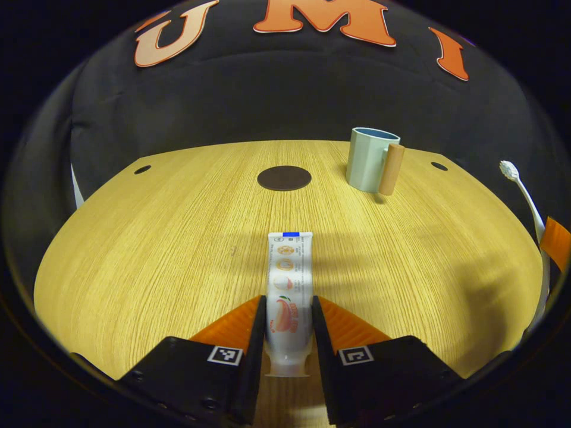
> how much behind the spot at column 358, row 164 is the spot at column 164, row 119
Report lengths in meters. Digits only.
0.160
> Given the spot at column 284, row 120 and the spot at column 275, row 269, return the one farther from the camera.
spot at column 284, row 120
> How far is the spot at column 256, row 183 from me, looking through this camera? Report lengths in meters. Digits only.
0.327
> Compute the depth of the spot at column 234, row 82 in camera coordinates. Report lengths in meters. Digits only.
0.371
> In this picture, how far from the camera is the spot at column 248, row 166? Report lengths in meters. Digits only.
0.384
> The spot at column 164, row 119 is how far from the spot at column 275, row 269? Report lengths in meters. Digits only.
0.607
